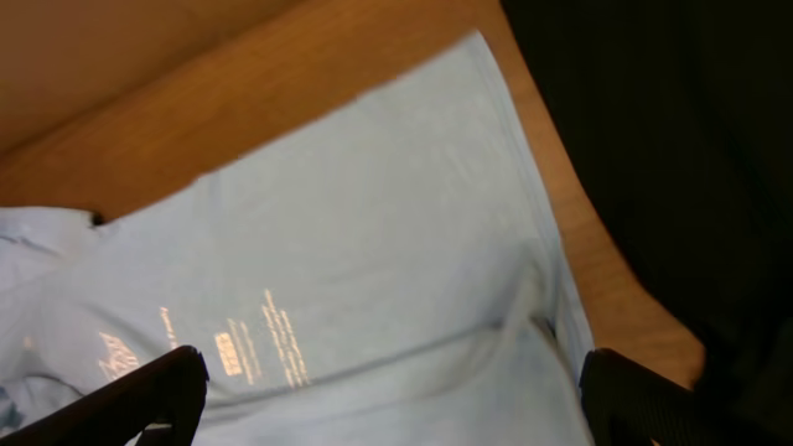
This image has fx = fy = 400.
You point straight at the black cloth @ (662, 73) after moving 19.8 cm to the right and 4.8 cm up.
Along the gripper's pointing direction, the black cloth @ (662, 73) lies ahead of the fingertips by 24.3 cm.
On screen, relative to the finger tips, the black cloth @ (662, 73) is higher.
